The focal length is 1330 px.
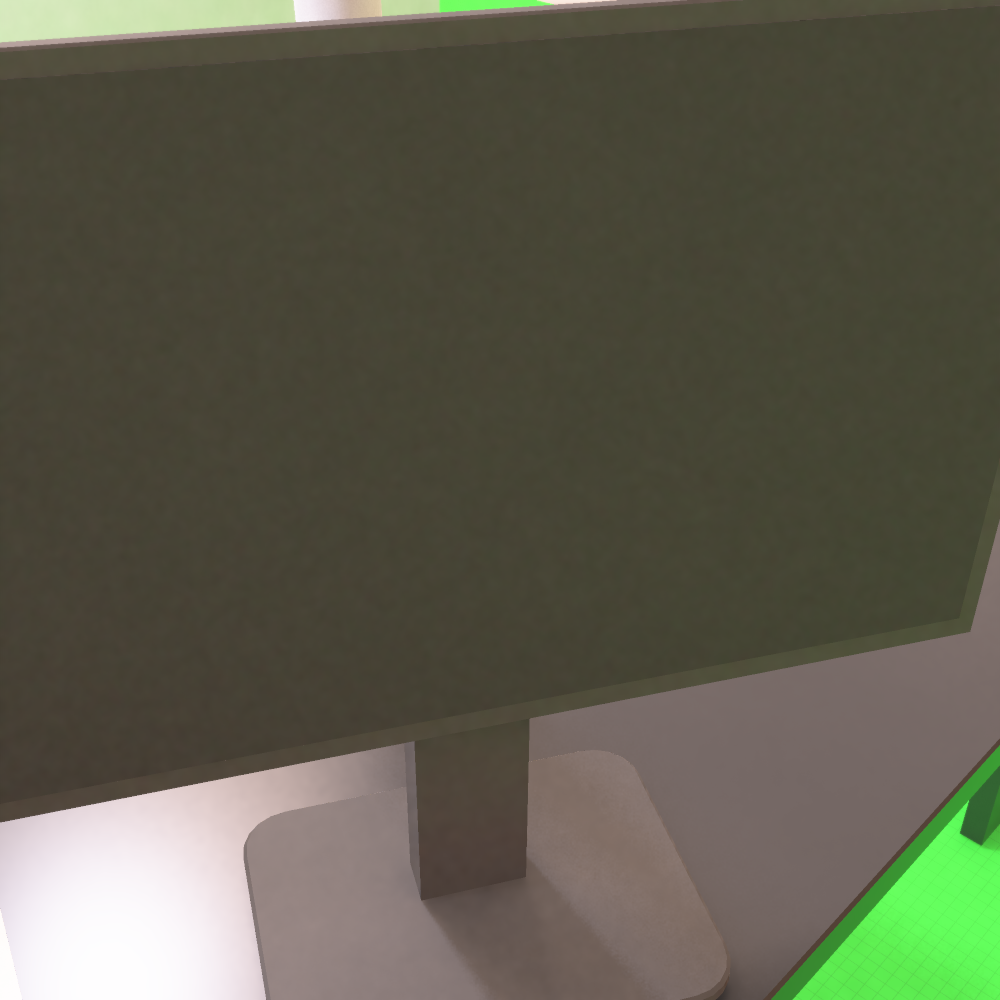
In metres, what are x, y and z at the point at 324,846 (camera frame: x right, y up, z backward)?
(-0.092, -0.181, -0.698)

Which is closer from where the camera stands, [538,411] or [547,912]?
[538,411]

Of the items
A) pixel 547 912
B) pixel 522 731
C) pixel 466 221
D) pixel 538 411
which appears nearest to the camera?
pixel 466 221

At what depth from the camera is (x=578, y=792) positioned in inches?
28.77

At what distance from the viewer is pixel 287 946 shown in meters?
0.647

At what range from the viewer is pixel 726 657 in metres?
0.620

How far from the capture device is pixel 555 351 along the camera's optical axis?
1.651ft

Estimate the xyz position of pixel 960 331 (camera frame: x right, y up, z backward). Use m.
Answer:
(0.191, 0.070, -0.552)

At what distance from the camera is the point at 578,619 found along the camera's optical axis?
0.581m

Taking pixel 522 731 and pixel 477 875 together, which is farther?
pixel 477 875

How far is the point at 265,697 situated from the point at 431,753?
9.5cm

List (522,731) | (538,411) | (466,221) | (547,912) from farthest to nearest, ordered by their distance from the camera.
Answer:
(547,912) → (522,731) → (538,411) → (466,221)

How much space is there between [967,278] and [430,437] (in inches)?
8.93

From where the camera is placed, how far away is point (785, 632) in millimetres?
622

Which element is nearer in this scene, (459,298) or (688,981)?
(459,298)

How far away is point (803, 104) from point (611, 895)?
1.303 feet

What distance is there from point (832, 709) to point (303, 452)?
0.433 metres

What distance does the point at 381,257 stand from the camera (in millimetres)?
463

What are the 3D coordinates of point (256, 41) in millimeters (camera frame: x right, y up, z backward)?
(-75, 142, -412)

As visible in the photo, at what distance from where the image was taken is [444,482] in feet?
1.712

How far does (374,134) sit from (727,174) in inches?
5.17

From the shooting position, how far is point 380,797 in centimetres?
72.7

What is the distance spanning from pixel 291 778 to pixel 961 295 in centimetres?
44.1
